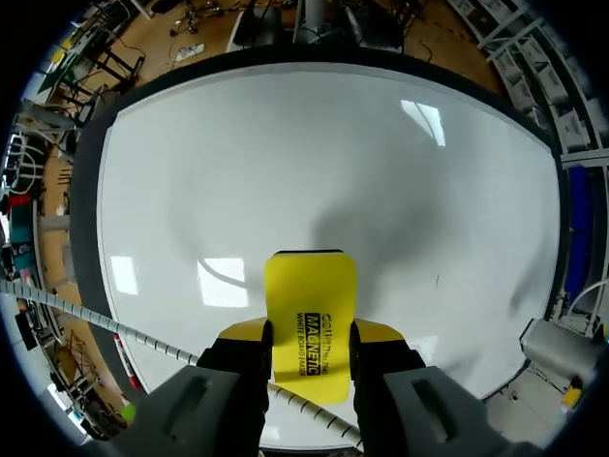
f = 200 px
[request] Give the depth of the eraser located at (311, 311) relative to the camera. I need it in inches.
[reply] ~3.7in.
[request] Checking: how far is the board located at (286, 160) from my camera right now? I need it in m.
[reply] ~0.178m.
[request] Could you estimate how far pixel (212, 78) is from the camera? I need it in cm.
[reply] ~17.4cm.
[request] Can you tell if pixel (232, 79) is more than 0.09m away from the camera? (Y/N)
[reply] Y.
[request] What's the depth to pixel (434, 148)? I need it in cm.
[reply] ~17.4cm.
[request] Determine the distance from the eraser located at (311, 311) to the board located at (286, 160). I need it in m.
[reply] ~0.134m.
